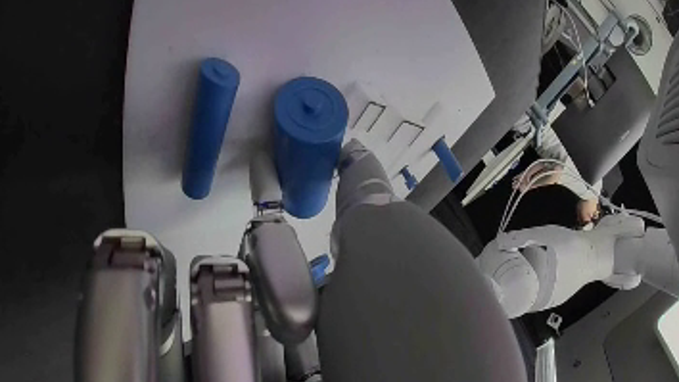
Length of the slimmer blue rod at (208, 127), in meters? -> 0.050 m
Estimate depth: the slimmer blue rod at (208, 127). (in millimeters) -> 85 mm
